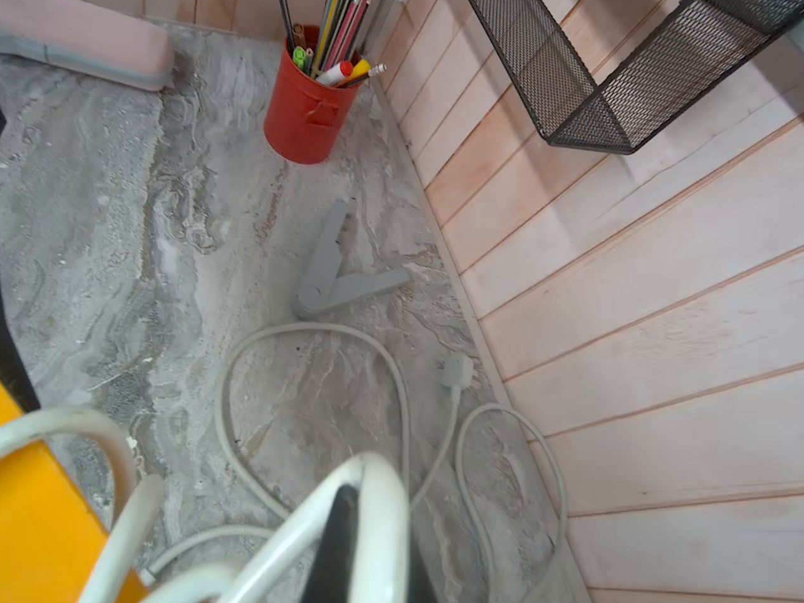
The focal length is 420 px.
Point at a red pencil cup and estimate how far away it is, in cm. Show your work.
Pixel: (309, 109)
Edge pixels: (271, 96), (340, 129)
Size in the image = √((340 - 271)² + (129 - 96)²) = 76 px
Physical size ≈ 8.5 cm
Depth = focal length · physical size / size in the image = 420 · 8.5 / 76 = 47.0 cm
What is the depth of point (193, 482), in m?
0.333
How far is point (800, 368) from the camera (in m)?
0.306
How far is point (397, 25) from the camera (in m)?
0.674
